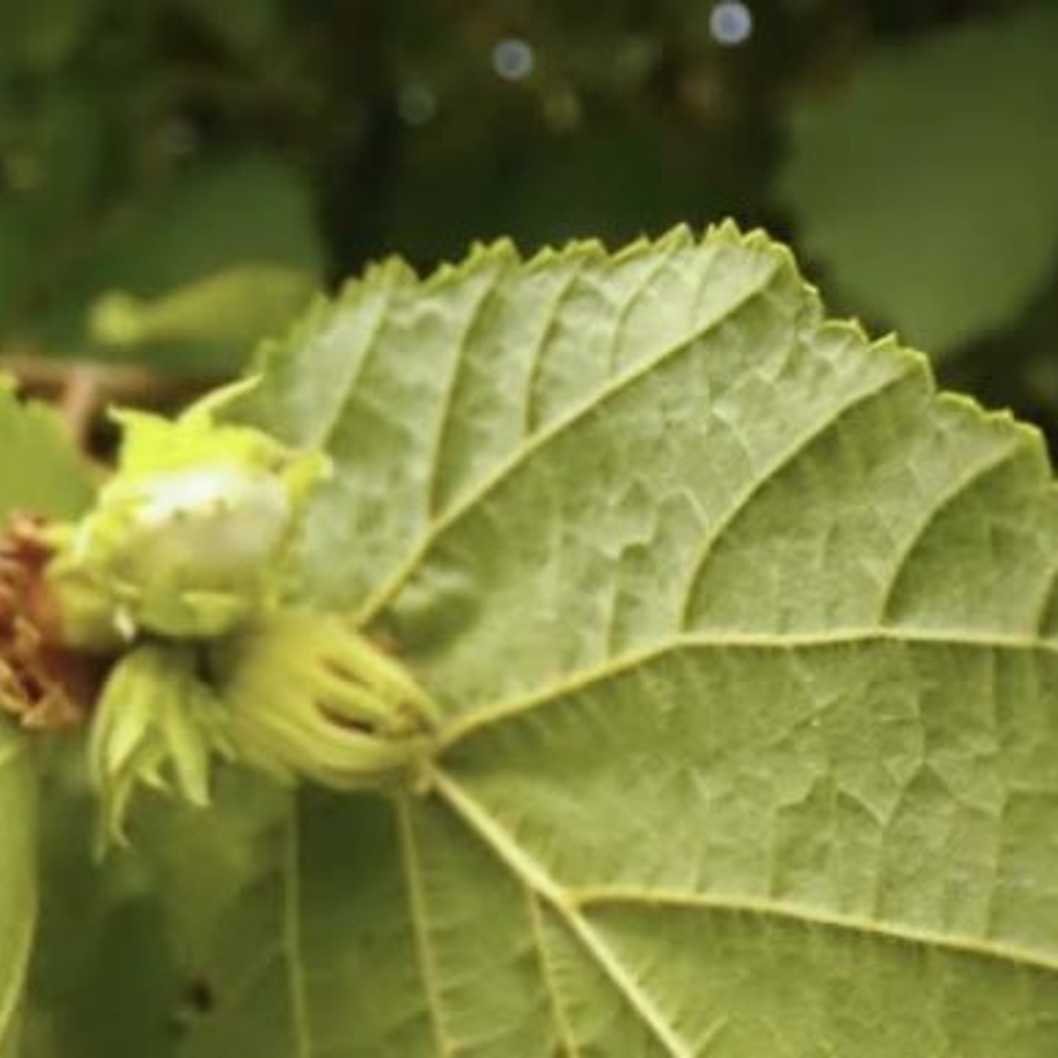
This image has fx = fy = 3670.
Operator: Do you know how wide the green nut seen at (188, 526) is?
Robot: about 2.0 cm
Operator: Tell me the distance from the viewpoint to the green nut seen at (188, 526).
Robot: about 30.1 cm
